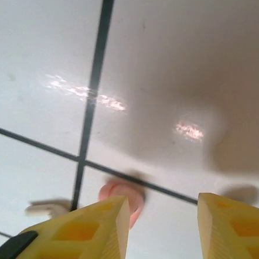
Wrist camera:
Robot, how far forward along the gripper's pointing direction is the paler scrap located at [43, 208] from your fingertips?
29 millimeters
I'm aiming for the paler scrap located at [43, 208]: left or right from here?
left
